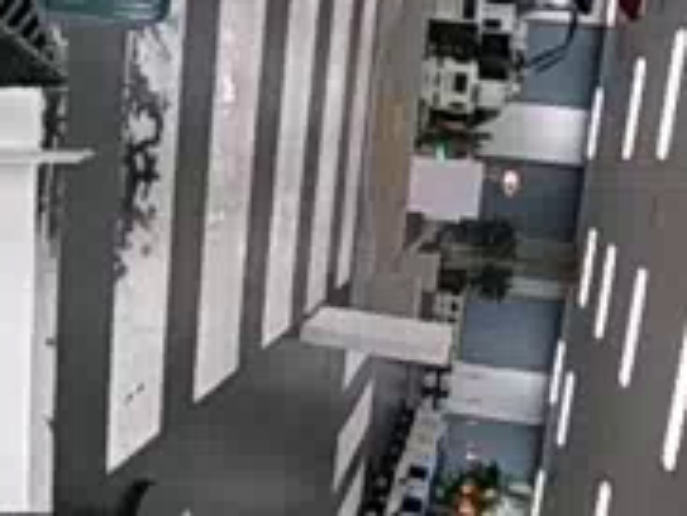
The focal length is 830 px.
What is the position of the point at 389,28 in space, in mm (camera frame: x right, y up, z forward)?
(363, 1820, 6633)

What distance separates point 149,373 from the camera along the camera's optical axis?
2.795m

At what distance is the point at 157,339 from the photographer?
2811 mm

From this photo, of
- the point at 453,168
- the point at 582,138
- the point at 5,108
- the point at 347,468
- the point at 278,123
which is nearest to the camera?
the point at 5,108

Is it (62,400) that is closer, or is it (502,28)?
(62,400)

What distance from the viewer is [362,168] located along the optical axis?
21.101 ft

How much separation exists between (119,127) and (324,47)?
8.310 feet

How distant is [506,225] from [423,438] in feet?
13.604

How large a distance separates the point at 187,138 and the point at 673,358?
5.177 metres

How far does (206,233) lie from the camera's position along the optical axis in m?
3.199

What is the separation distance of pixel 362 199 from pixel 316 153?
176.8cm

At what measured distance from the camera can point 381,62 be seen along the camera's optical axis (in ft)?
21.898

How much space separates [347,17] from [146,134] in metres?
2.973

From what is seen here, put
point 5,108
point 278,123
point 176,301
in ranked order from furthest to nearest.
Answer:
1. point 278,123
2. point 176,301
3. point 5,108

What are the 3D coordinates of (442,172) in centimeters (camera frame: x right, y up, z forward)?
(105.5, 90.6, 885.3)

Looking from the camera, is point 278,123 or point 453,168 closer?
point 278,123

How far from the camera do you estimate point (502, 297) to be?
14.389m

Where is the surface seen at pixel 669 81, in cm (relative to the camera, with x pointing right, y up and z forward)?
(333.8, 180.3, 844.3)

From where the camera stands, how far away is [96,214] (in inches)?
90.17

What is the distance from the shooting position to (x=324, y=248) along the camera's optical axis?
5394mm

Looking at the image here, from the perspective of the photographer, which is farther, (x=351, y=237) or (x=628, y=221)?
(x=628, y=221)

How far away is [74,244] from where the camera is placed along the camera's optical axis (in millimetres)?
2187

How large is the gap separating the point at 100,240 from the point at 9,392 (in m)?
1.802
